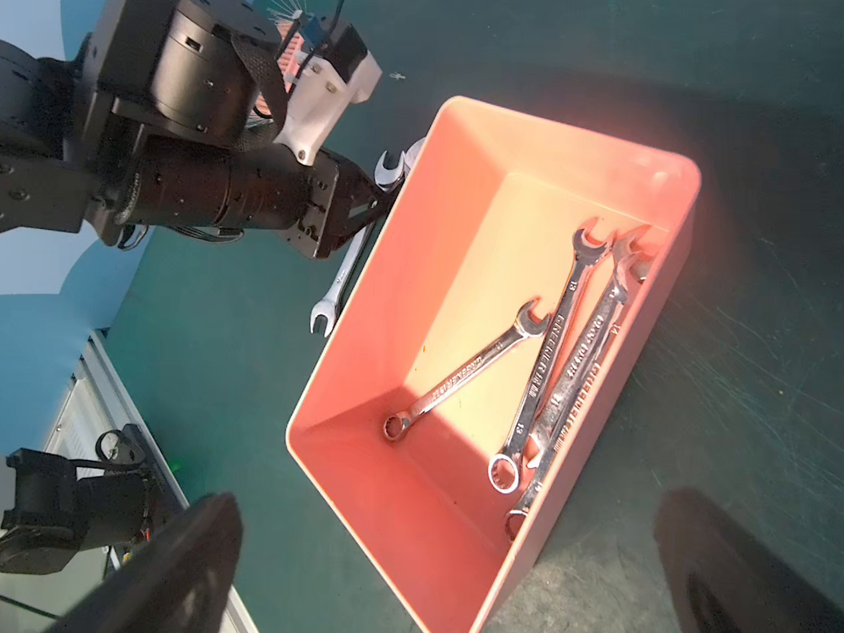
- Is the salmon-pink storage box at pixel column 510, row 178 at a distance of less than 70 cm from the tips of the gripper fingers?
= yes
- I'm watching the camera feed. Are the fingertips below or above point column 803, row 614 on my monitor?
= above
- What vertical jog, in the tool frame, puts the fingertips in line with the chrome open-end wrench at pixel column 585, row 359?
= down by 7.5 cm
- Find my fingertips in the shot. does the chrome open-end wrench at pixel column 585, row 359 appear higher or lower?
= higher
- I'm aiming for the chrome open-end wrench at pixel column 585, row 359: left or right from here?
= right
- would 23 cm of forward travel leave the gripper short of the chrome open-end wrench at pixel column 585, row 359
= no
